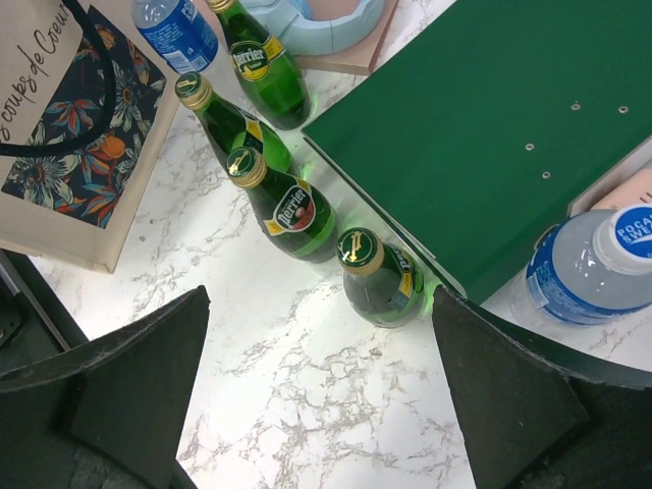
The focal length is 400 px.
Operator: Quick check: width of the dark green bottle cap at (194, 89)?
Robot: A grasp on the dark green bottle cap at (194, 89) requires a jaw opening of about 2.9 centimetres.
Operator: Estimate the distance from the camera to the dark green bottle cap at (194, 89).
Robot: The dark green bottle cap at (194, 89) sits 31.6 centimetres from the camera.
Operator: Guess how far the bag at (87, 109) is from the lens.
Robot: The range from the camera to the bag at (87, 109) is 45.2 centimetres.
